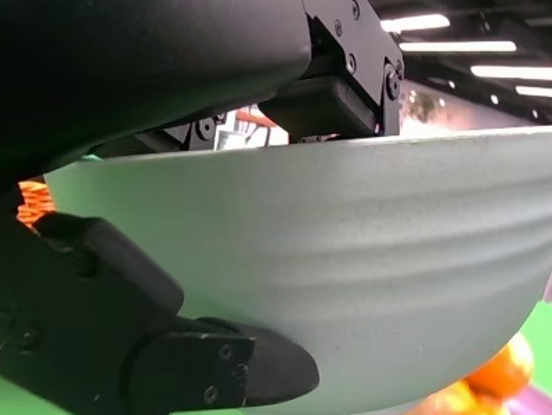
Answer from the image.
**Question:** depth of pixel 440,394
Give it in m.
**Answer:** Looks like 0.31 metres.

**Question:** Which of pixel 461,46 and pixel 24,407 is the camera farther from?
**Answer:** Pixel 461,46 is the more distant one.

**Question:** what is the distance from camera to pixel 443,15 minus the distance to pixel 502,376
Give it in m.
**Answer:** Pixel 443,15 is 5.57 metres farther back.

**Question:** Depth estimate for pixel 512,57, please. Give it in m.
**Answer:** Estimated at 5.86 metres.

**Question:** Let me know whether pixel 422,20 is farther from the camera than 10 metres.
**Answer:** no

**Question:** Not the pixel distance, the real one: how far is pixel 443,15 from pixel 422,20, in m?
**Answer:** Somewhere around 0.23 metres.

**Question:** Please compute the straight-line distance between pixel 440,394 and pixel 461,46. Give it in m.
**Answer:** Straight line: 6.21 metres.

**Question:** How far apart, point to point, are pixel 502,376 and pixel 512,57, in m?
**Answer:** Straight line: 6.32 metres.

